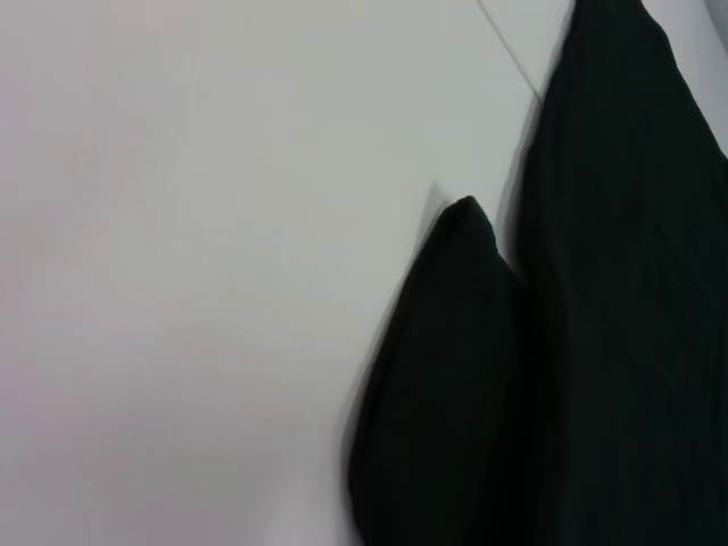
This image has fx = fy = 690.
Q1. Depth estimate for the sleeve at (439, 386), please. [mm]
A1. 232

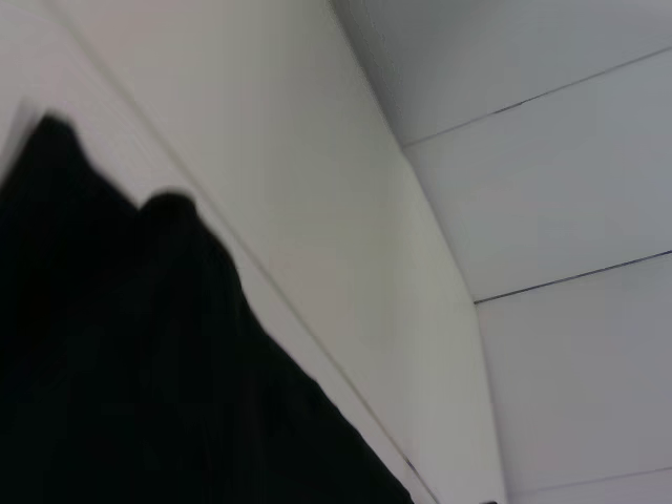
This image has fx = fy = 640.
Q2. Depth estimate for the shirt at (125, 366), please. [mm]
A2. 237

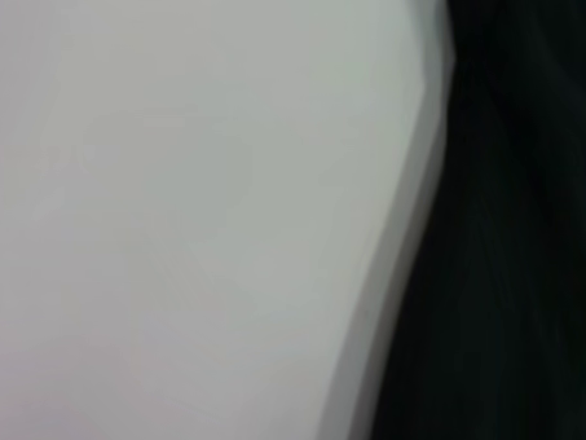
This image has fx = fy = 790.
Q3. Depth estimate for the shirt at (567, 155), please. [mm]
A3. 276

